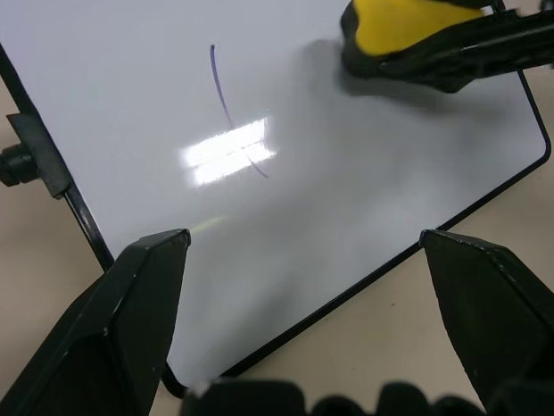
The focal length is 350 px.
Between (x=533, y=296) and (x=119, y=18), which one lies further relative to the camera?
(x=119, y=18)

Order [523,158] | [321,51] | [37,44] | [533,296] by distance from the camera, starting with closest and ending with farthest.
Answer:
[533,296]
[37,44]
[321,51]
[523,158]

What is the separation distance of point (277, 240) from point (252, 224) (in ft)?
0.05

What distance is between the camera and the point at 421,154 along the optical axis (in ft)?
0.66

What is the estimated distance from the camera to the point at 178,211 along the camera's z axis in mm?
149

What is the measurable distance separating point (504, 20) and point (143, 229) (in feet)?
0.54

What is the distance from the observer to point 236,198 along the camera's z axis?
0.521 ft

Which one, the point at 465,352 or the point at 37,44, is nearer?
the point at 465,352

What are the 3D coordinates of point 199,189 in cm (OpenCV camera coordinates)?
(-3.4, -0.8, 15.3)

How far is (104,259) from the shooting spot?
138 millimetres

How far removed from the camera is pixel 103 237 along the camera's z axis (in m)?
0.14

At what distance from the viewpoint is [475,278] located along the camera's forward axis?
0.08 metres

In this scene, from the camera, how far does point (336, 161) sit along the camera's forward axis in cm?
17.9

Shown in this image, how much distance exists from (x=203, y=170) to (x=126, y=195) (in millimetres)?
34

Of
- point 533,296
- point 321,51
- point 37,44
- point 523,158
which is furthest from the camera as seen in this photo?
point 523,158

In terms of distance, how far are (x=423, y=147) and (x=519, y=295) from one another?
0.491ft

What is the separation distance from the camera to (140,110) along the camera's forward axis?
14.8 cm

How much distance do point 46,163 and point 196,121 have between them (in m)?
0.06

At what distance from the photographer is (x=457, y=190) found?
208mm

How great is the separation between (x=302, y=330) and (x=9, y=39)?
170 millimetres

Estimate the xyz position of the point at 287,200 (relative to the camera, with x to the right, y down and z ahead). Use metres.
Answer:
(0.005, -0.004, 0.167)

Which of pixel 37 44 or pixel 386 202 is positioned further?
pixel 386 202

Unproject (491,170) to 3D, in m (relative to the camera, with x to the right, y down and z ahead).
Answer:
(0.136, -0.024, 0.221)
